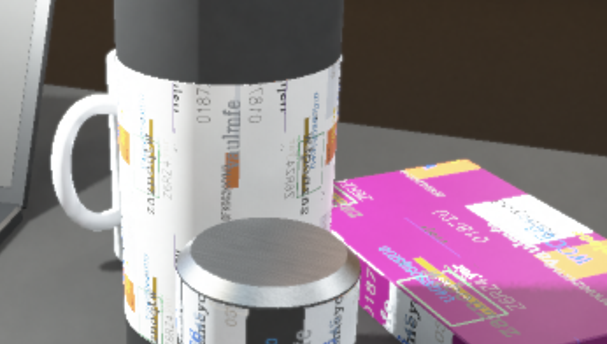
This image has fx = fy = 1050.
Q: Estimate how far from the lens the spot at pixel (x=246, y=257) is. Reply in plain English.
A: It's about 29.9 centimetres away.
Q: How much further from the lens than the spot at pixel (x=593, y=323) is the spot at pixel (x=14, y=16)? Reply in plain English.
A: It's 15.4 centimetres farther away.
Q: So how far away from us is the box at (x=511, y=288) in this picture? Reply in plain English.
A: Looks like 51.4 centimetres.
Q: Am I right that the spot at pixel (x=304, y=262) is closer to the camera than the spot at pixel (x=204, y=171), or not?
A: yes
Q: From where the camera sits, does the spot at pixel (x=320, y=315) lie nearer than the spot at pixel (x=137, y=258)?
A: yes
